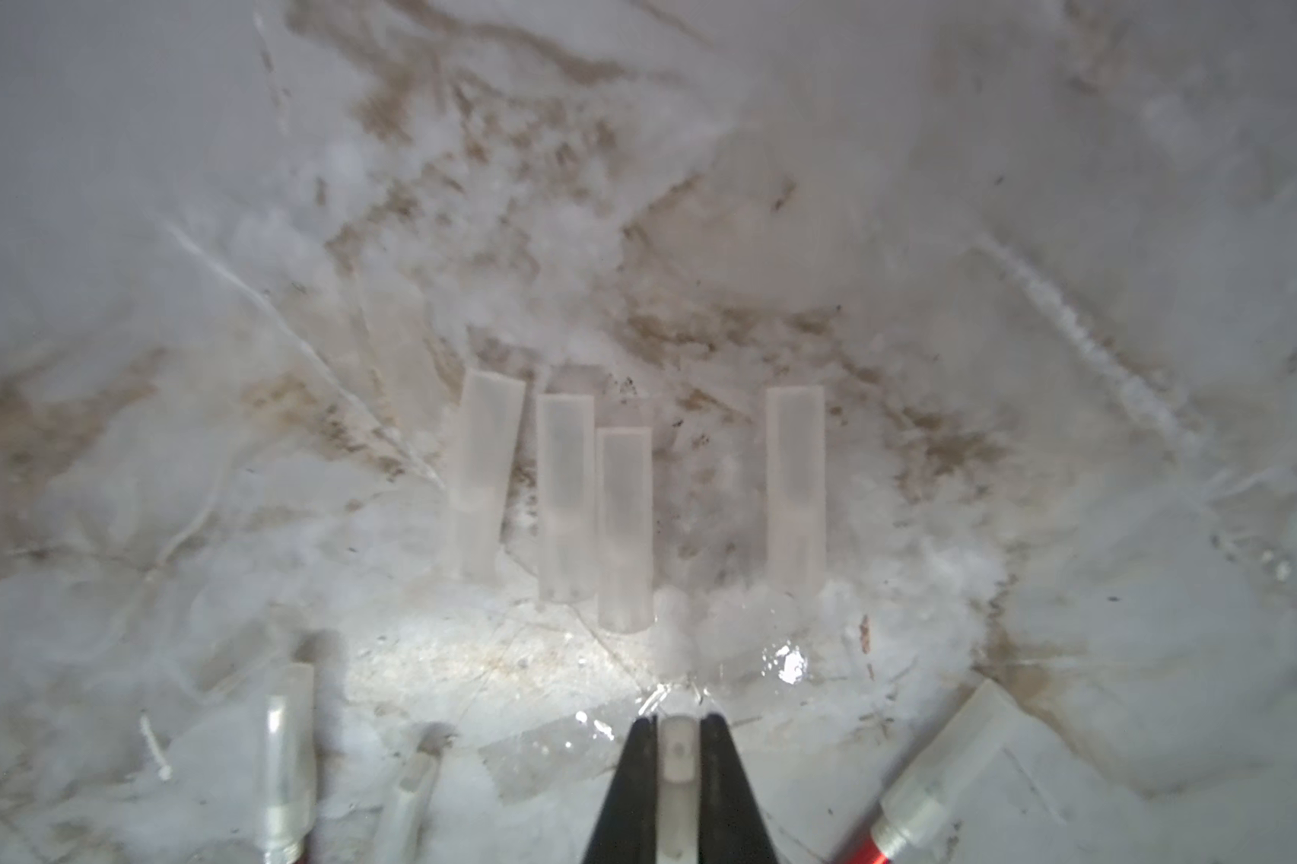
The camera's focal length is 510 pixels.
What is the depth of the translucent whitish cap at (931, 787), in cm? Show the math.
Physical size ≈ 4.8 cm
Opposite edges: (881, 851), (1006, 693)
Apparent size = √((1006 − 881)² + (851 − 693)²) = 201 px
Distance = focal length × physical size ÷ apparent size = 510 × 4.8 ÷ 201 = 12.2 cm
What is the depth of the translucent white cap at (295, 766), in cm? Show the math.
Physical size ≈ 1.3 cm
Opposite edges: (260, 765), (316, 767)
Apparent size = √((316 − 260)² + (767 − 765)²) = 56 px
Distance = focal length × physical size ÷ apparent size = 510 × 1.3 ÷ 56 = 11.8 cm
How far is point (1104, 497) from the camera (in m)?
0.115
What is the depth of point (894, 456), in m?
0.112
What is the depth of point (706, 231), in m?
0.101
